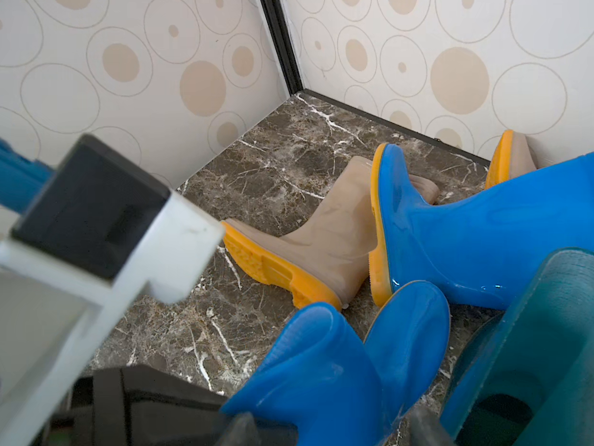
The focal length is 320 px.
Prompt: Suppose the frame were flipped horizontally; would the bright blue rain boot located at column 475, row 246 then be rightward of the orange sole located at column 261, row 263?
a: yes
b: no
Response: b

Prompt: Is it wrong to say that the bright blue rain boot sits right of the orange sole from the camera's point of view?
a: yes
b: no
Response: b

